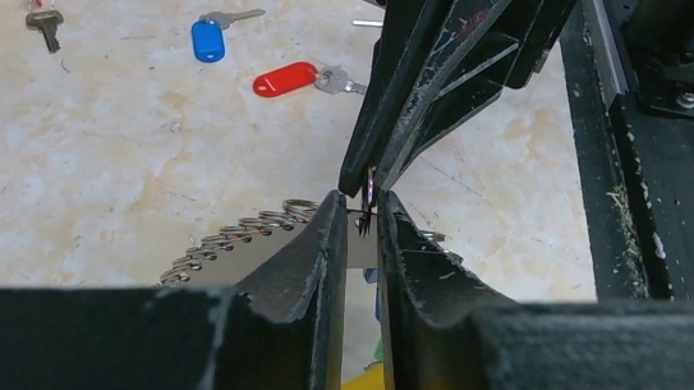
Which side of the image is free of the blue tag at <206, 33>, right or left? right
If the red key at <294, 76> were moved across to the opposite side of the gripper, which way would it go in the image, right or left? right
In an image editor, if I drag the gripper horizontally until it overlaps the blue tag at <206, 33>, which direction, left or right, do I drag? left
